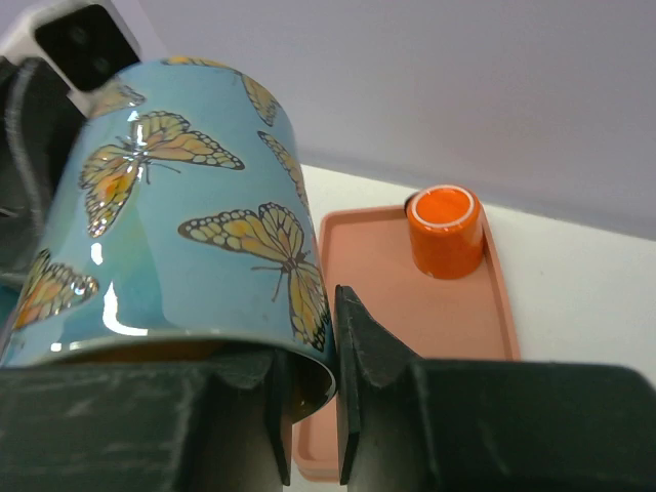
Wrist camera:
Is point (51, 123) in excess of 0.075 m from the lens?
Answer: Yes.
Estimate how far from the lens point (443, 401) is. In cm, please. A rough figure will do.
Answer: Close to 3 cm.
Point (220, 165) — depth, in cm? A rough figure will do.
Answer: Looks like 11 cm.
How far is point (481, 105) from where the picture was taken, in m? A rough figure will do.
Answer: Close to 0.50 m.
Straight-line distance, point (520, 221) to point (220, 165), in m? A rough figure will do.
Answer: Roughly 0.53 m in a straight line.
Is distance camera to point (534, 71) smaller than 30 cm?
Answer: No.
